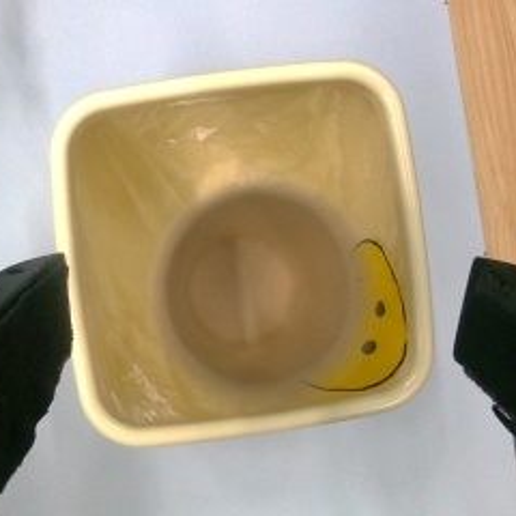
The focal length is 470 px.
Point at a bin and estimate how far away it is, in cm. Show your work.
Pixel: (84, 267)
Endpoints: (217, 73), (266, 429)
Apparent size = sqrt((266 - 217)^2 + (429 - 73)^2) = 359 px
True size ≈ 15.5 cm
Depth = focal length * true size / apparent size = 470 * 15.5 / 359 = 20.3 cm
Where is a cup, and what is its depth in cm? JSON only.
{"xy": [254, 282], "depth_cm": 33.8}
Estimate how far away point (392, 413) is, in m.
0.349
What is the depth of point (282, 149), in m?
0.278
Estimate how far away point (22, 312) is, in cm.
7.4
